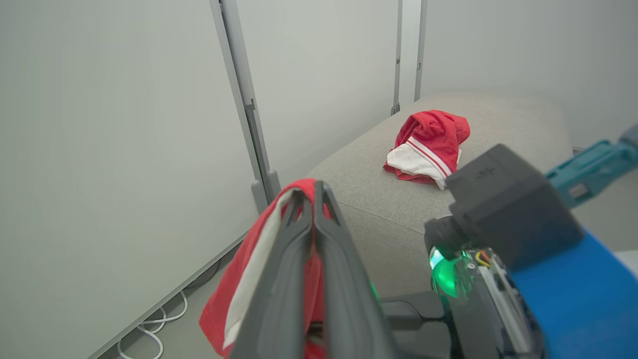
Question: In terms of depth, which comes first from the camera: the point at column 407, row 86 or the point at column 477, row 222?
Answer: the point at column 477, row 222

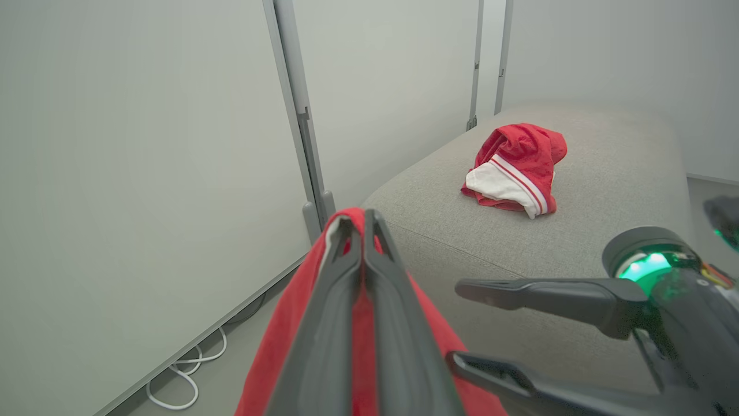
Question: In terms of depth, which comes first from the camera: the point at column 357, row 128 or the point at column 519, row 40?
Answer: the point at column 357, row 128

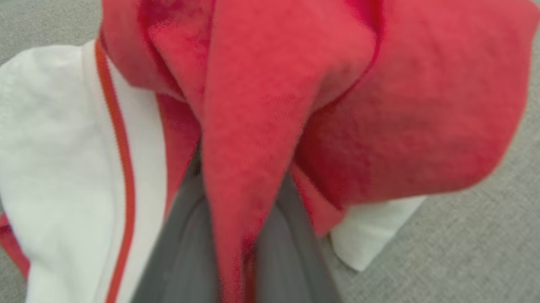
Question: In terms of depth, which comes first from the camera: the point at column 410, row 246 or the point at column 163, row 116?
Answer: the point at column 163, row 116

